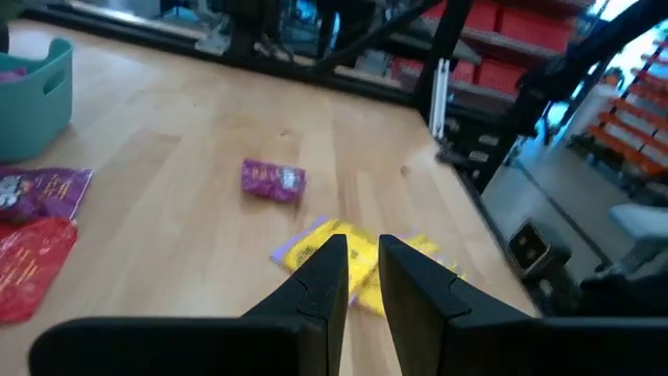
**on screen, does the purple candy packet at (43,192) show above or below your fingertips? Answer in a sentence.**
The purple candy packet at (43,192) appears above the fingertips in the image.

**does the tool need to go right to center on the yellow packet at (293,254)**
No

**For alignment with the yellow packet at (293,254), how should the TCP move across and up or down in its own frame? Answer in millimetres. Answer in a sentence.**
Aligning the claw with the yellow packet at (293,254) in the tool frame takes 47 millimetres to the left and 93 millimetres down.

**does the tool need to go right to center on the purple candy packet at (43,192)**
No

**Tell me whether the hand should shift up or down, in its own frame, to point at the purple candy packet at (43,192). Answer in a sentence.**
To aim directly at the purple candy packet at (43,192), the end effector must shift, in its own frame, down.

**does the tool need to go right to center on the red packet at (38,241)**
No

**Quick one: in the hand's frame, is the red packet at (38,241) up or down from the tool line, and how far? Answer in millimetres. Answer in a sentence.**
For the arm to point straight at the red packet at (38,241), its up/down shift in the gripper's own frame is 55 millimetres down.

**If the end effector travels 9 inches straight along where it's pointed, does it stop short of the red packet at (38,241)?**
No

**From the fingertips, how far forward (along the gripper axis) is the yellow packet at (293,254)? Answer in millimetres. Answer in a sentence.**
To be level with the yellow packet at (293,254), the gripper must still advance 157 millimetres.

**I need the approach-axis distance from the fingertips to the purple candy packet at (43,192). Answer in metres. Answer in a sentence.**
Moving straight along its axis, the tool tip reaches the level of the purple candy packet at (43,192) after 0.146 metres.

